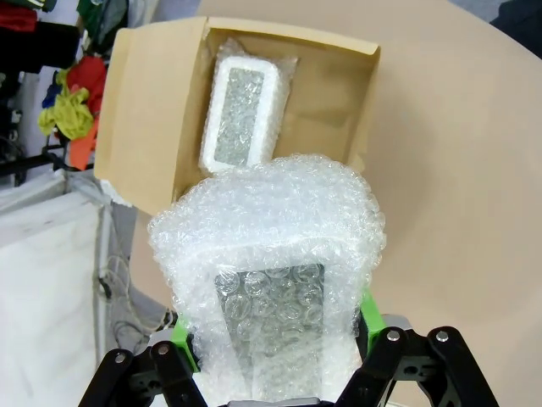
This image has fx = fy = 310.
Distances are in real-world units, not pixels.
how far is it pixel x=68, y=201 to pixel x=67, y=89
around 62.9 centimeters

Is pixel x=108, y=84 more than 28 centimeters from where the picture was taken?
yes

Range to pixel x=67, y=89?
around 117.1 centimeters

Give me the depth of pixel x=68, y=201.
around 146.5 centimeters

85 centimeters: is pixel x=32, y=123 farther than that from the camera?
yes

